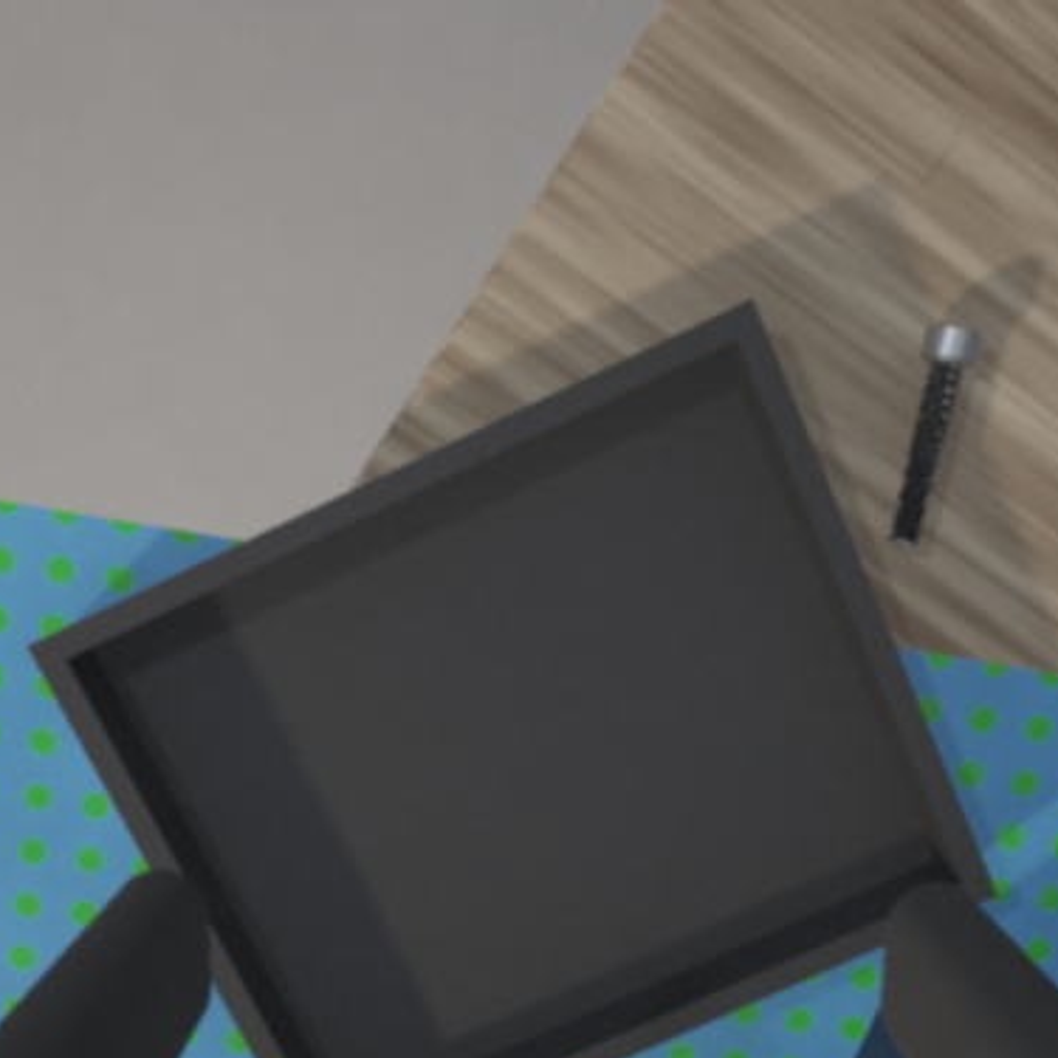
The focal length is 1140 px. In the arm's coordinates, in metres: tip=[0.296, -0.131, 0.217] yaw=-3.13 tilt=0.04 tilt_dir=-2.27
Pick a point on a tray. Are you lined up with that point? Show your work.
Tray: at (526, 749)
Where the gripper would land: (520, 713)
Error right in the image ≈ 0.002 m
Error up in the image ≈ -0.009 m
Image right, in the arm's axes = (cos(yaw), sin(yaw)) = (cos(-3.13), sin(-3.13)) = (-1.000, -0.012)
Image up, in the arm's axes = (-sin(yaw), cos(yaw)) = (0.012, -1.000)
Move = error right × image right + error up × image up = 0.002 × (-1.000, -0.012) + (-0.009) × (0.012, -1.000) = (-0.002, 0.009) m
Target = tip + move = (0.296, -0.131) + (-0.002, 0.009) = (0.294, -0.122) m
Distance to move = √((-0.002)² + 0.009²) = 0.009 m
Lined up (within 0.02 m)? 0.009 < 0.02, so yes
